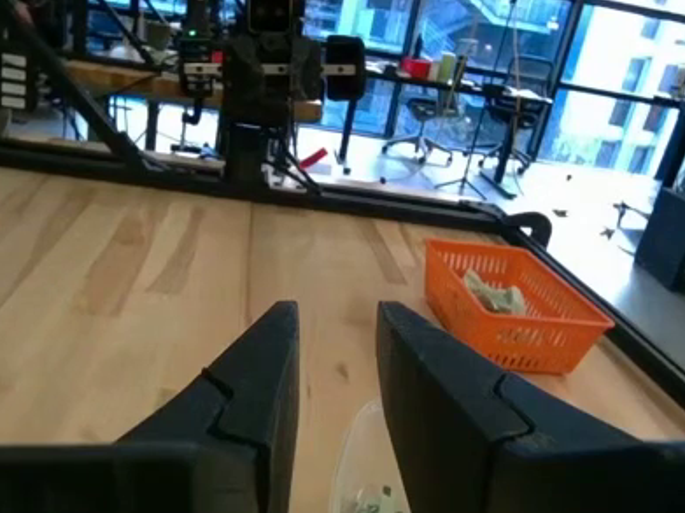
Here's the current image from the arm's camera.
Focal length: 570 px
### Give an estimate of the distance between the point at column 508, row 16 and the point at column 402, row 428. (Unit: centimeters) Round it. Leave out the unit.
475

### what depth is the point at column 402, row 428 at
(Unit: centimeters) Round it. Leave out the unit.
10

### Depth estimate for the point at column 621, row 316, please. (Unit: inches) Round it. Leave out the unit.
23

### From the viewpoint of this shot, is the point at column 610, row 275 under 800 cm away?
yes

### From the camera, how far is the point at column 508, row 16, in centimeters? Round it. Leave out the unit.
430

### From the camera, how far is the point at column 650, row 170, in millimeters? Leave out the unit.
4717

